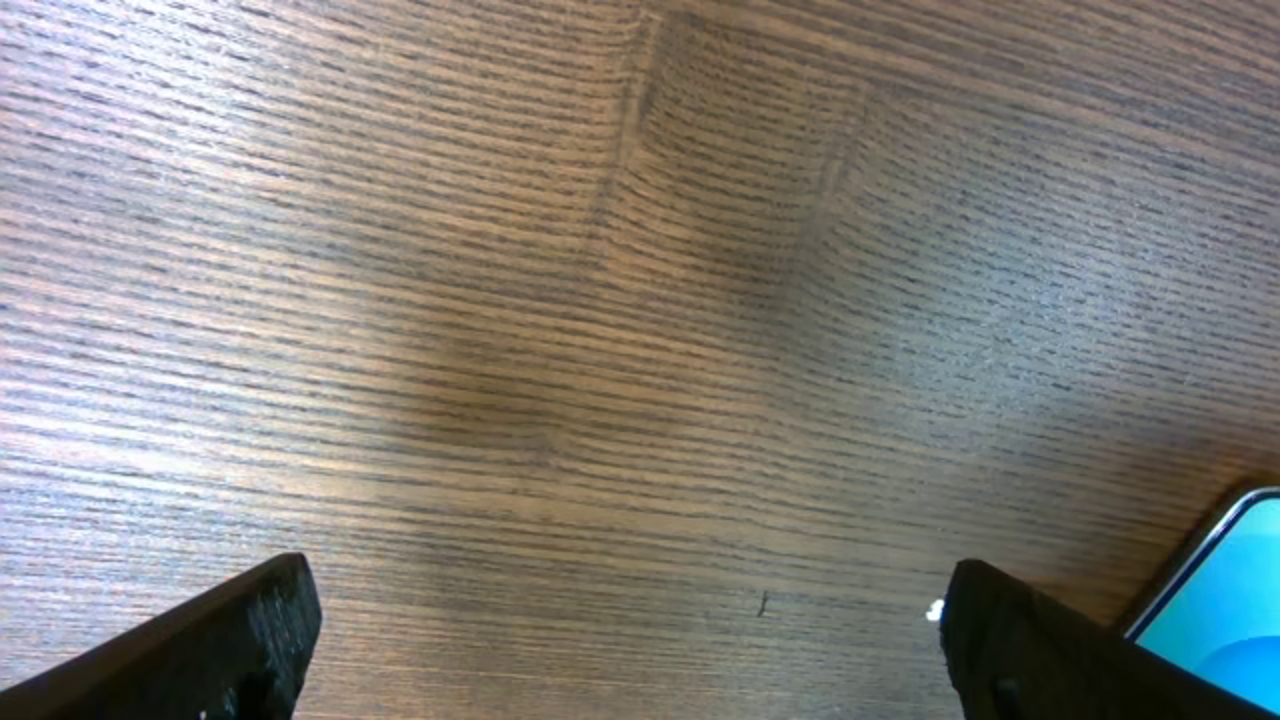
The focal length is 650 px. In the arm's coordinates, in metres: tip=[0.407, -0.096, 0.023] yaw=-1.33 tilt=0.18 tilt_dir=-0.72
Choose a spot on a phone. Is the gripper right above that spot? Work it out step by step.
Phone: at (1207, 627)
Spot straight below the gripper: (609, 470)
Offset right in the picture ≈ 0.147 m
Offset up in the picture ≈ -0.051 m
Picture right, in the arm's axes = (cos(yaw), sin(yaw)) = (cos(-1.33), sin(-1.33)) = (0.238, -0.971)
Picture up, in the arm's axes = (-sin(yaw), cos(yaw)) = (0.971, 0.238)
Move = offset right × picture right + offset up × picture up = 0.147 × (0.238, -0.971) + (-0.051) × (0.971, 0.238) = (-0.015, -0.155) m
Target = tip + move = (0.407, -0.096) + (-0.015, -0.155) = (0.392, -0.251) m
Length of the move = √((-0.015)² + (-0.155)²) = 0.156 m
Lined up (within 0.02 m)? 0.156 ≥ 0.02, so no
